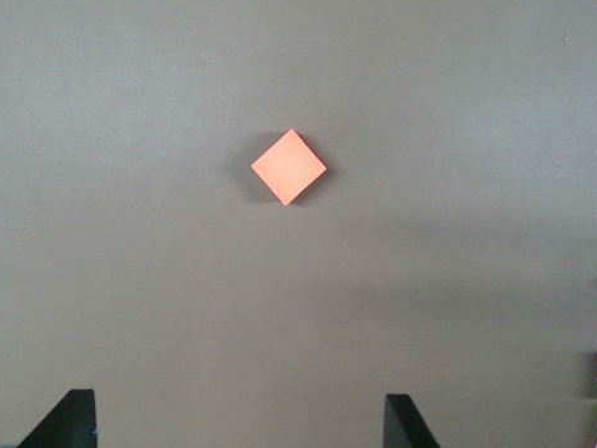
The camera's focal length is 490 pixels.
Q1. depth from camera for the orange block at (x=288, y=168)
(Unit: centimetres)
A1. Looks like 54.9 centimetres.

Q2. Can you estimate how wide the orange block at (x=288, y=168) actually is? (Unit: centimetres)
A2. Around 6.0 centimetres across.

